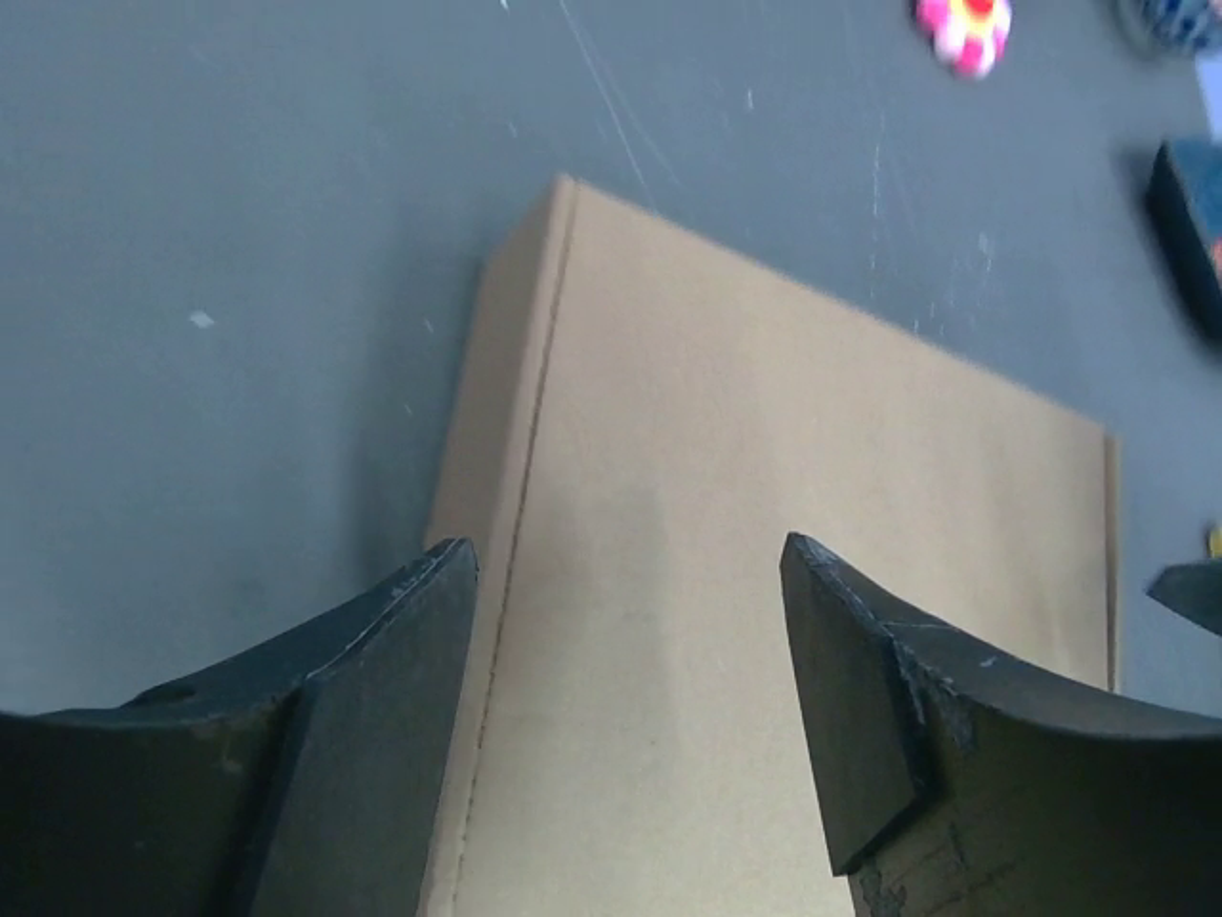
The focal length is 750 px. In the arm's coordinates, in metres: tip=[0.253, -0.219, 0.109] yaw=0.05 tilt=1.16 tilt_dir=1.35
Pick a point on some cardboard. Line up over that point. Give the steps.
Cardboard: pixel (673, 405)
Going straight down, the gripper lands at: (552, 566)
Error right in the picture ≈ 0.034 m
Error up in the picture ≈ 0.044 m
Picture right, in the arm's axes = (cos(yaw), sin(yaw)) = (cos(0.05), sin(0.05)) = (0.999, 0.050)
Picture up, in the arm's axes = (-sin(yaw), cos(yaw)) = (-0.050, 0.999)
Move = error right · picture right + error up · picture up = 0.034 · (0.999, 0.050) + 0.044 · (-0.050, 0.999) = (0.032, 0.046) m
Target = tip + move = (0.253, -0.219) + (0.032, 0.046) = (0.285, -0.173) m
Distance to move = √(0.032² + 0.046²) = 0.056 m
Lined up before moving (within 0.02 m)? 0.056 ≥ 0.02, so no
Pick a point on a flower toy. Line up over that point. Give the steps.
Flower toy: pixel (969, 29)
Going straight down, the gripper lands at: (552, 566)
Error right in the picture ≈ 0.251 m
Error up in the picture ≈ 0.290 m
Picture right, in the arm's axes = (cos(yaw), sin(yaw)) = (cos(0.05), sin(0.05)) = (0.999, 0.050)
Picture up, in the arm's axes = (-sin(yaw), cos(yaw)) = (-0.050, 0.999)
Move = error right · picture right + error up · picture up = 0.251 · (0.999, 0.050) + 0.290 · (-0.050, 0.999) = (0.236, 0.302) m
Target = tip + move = (0.253, -0.219) + (0.236, 0.302) = (0.489, 0.083) m
Distance to move = √(0.236² + 0.302²) = 0.383 m
Lined up before moving (within 0.02 m)? 0.383 ≥ 0.02, so no
